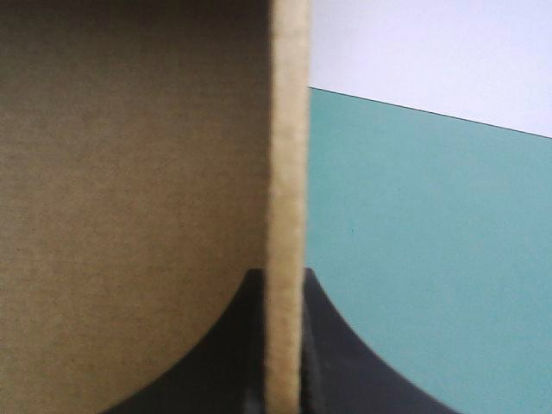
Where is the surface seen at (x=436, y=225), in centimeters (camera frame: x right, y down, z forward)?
(20.1, 4.8, 53.2)

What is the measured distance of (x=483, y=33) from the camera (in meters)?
0.586

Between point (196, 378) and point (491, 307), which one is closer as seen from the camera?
point (196, 378)

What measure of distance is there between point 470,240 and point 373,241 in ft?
0.378

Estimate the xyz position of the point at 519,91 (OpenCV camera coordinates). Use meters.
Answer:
(0.341, -0.133, 0.600)

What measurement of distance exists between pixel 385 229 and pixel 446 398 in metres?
0.190

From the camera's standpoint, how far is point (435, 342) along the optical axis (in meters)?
0.463

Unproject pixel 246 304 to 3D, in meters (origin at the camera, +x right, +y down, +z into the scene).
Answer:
(-0.007, 0.026, 0.096)

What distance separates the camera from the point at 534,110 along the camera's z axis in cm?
60.4

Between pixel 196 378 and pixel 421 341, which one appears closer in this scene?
pixel 196 378

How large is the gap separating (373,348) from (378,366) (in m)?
0.424

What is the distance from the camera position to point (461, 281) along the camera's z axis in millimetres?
495

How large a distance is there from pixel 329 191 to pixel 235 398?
19.95 inches

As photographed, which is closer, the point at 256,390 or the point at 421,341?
the point at 256,390

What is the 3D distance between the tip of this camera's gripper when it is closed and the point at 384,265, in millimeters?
412

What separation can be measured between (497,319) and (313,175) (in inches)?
10.68

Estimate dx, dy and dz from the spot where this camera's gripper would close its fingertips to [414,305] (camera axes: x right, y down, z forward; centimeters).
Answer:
(15.6, 10.2, 36.2)

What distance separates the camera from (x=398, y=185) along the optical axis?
563mm

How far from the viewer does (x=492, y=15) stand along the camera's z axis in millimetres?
577

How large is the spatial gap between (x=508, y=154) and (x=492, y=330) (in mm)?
242

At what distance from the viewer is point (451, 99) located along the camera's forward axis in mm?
623

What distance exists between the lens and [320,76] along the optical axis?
0.652 m

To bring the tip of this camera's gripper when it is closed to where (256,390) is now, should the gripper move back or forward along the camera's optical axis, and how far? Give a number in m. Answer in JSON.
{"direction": "back", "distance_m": 0.056}

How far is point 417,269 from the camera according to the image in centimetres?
50.5

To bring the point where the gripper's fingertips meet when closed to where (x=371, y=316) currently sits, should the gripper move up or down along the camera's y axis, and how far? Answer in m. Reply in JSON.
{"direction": "down", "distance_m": 0.113}
